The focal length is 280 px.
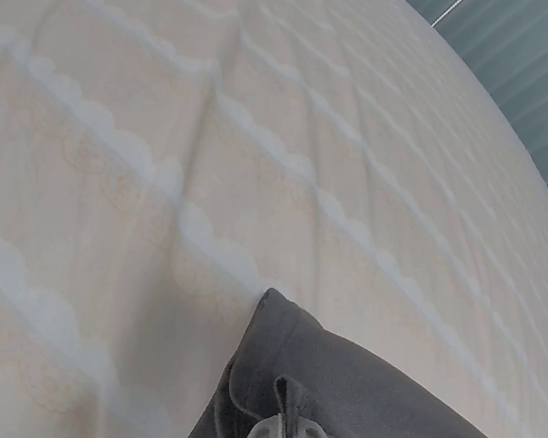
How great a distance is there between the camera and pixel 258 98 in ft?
0.651

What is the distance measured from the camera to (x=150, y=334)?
10.3cm

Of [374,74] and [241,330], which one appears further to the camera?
[374,74]

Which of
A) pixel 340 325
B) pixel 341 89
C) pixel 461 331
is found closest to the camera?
pixel 340 325

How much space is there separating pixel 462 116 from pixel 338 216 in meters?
0.456

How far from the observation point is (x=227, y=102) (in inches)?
7.22

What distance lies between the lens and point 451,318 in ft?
0.659

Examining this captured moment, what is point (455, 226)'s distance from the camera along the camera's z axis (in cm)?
26.3

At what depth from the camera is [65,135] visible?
124 millimetres

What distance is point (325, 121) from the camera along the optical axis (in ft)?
0.733

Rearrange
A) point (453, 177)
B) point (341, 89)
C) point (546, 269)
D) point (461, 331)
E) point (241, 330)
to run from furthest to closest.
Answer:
point (546, 269)
point (453, 177)
point (341, 89)
point (461, 331)
point (241, 330)

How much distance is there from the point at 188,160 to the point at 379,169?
0.515 feet

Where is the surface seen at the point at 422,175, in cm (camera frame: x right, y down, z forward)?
(14.7, -4.8, 26.9)

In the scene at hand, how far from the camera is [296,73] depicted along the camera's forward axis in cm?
23.8

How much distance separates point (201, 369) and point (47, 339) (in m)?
0.063

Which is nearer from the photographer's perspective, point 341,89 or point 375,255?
point 375,255

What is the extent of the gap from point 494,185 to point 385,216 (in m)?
0.347

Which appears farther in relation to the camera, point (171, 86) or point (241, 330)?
point (171, 86)

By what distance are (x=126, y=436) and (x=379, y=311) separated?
0.153 meters

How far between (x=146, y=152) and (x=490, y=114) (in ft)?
3.006

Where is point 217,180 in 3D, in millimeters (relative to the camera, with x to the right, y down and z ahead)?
(-30, -21, 153)

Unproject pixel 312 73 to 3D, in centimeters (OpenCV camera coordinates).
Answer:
(3.3, -13.4, 25.2)

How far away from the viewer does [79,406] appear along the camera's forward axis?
0.255 feet
